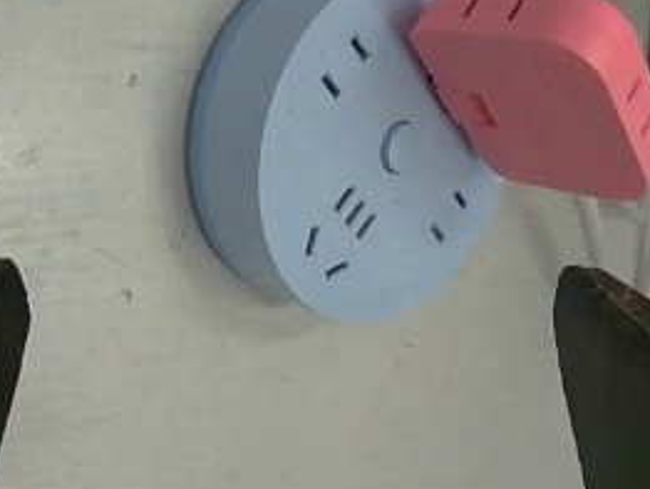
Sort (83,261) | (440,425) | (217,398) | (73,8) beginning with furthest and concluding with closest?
1. (440,425)
2. (217,398)
3. (83,261)
4. (73,8)

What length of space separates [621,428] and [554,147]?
0.143 metres

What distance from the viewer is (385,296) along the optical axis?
0.278m

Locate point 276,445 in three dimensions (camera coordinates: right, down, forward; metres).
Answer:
(-0.015, 0.062, 0.307)

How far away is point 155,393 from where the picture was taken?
0.268 metres

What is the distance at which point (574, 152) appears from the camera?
249 millimetres

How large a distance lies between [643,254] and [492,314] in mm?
108

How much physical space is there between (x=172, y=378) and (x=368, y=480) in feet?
0.343

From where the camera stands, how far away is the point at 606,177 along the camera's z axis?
0.822 ft

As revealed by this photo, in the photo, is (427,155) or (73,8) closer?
(73,8)

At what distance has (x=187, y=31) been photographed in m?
0.241

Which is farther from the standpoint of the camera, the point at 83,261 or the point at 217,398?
the point at 217,398

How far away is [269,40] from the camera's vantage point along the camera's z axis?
0.234 metres

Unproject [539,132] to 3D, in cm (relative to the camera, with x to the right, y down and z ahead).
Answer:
(5.5, -2.9, 25.0)

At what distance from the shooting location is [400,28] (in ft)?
0.818

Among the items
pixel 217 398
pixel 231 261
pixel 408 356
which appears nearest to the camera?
pixel 231 261

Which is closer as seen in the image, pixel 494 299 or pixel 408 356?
pixel 408 356

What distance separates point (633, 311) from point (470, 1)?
134 mm

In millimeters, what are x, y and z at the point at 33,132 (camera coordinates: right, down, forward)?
(-66, -26, 220)

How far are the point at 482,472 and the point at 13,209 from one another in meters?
0.240

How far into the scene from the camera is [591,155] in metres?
0.246

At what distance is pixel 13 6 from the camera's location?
0.684 ft

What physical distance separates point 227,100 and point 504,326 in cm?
18.0
